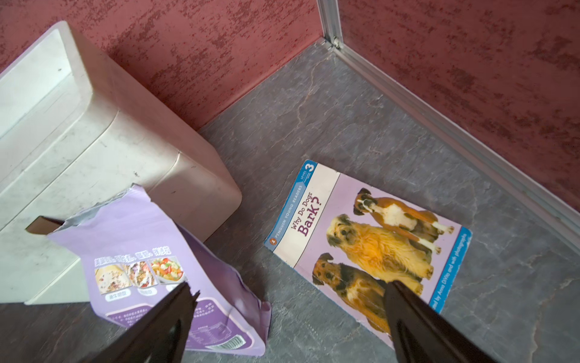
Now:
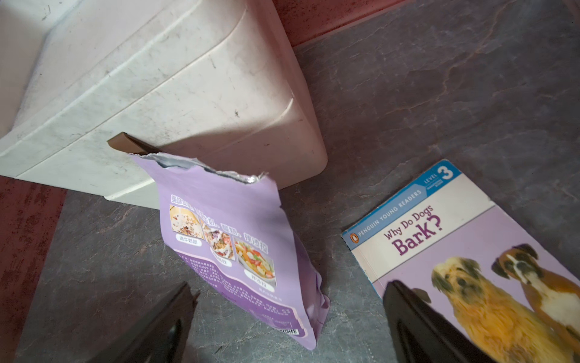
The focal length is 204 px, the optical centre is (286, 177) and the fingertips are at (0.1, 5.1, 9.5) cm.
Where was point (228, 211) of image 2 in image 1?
[136, 236]
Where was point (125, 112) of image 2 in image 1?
[40, 196]
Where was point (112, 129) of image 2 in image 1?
[30, 216]
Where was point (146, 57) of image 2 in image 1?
[52, 152]
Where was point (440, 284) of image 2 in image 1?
[333, 242]
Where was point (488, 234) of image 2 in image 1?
[344, 193]
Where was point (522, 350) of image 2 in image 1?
[388, 256]
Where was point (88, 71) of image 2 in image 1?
[7, 175]
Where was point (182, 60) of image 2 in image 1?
[79, 147]
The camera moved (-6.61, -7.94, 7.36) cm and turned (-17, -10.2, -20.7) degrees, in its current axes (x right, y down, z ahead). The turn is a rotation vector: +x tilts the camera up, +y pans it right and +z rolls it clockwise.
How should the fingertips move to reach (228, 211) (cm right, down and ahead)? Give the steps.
Match in image 1: (136, 236)
Lens distortion: small
With the camera's turn undone = (136, 236) rotated by (17, 10.2, 20.7) degrees = (186, 128)
Shift in y = 128 - 211 = -83 px
Pixels from centre = 128 - 177 = -49 px
Depth = (focal length * move down - pixels from centre * move ahead) / shift = (204 * (-7.94) - (-49) * 7.36) / (-83) = (-1619.76 - (-360.64)) / (-83) = -1259.12 / (-83) = 15.2 cm
Right of the camera ≈ -4.3 cm
Down from the camera ≈ 2.3 cm
Offset = (right, down, depth) - fingertips = (-4.3, 2.3, 15.2) - (0.1, 5.1, 9.5) = (-4.4, -2.8, 5.7) cm
Would closing now pinch that exact spot? no
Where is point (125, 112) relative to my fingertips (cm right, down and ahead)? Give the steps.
Match in image 1: (40, 196)
Lens distortion: small, but non-square pixels can throw off triangulation
Estimated depth ≈ 14.5 cm
Right of the camera ≈ -11.5 cm
Down from the camera ≈ -4.3 cm
Offset = (right, down, depth) - fingertips = (-11.5, -4.3, 14.5) - (0.1, 5.1, 9.5) = (-11.6, -9.4, 5.0) cm
Would closing now pinch that exact spot? no
